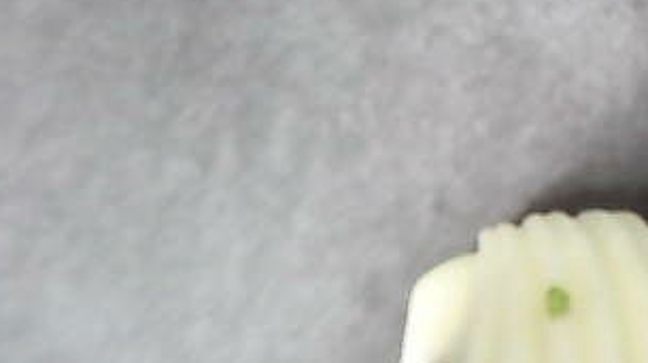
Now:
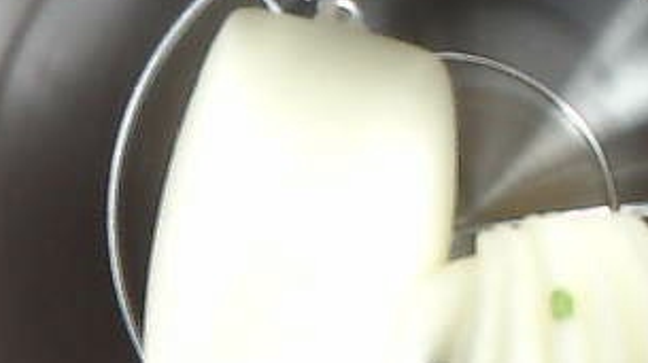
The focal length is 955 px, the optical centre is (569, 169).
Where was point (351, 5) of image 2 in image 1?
out of view
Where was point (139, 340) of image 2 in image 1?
out of view
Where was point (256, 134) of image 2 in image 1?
out of view
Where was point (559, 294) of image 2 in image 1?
moved
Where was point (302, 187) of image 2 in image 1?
out of view
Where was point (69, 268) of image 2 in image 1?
out of view
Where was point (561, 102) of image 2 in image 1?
out of view
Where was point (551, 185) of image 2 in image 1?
out of view
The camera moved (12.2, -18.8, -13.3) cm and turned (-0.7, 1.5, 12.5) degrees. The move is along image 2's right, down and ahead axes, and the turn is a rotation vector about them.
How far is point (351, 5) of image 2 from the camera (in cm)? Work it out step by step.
Match in image 1: out of view, so can't triangulate
Estimated depth ≈ 21.8 cm
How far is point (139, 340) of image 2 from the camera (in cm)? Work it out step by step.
Match in image 1: out of view, so can't triangulate
Estimated depth ≈ 21.5 cm
